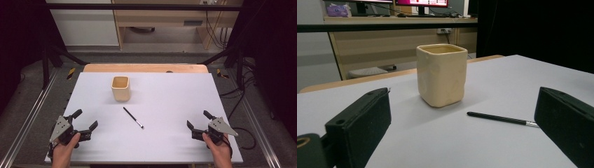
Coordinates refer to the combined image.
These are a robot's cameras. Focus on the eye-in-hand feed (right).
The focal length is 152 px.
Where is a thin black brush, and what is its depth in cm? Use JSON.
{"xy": [501, 117], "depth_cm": 26.9}
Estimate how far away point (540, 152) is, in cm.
20.5
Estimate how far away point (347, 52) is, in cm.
123.7
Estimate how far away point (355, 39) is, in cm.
123.2
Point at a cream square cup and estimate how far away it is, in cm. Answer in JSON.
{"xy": [442, 74], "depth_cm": 26.5}
